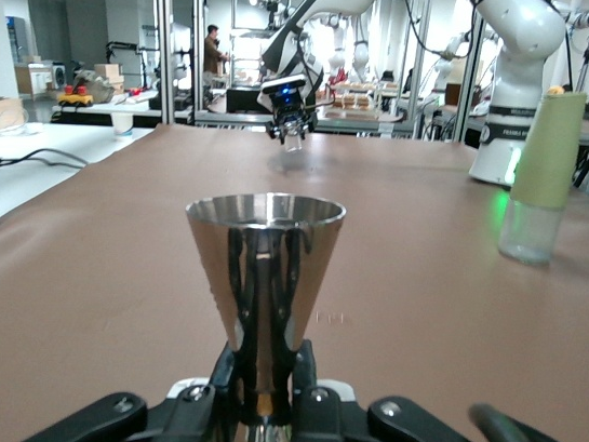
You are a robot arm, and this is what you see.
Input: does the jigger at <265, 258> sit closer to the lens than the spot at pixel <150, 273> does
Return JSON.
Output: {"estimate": true}
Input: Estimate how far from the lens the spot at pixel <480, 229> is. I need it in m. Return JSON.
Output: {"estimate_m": 0.726}
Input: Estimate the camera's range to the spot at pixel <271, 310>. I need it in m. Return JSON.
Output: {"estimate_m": 0.108}
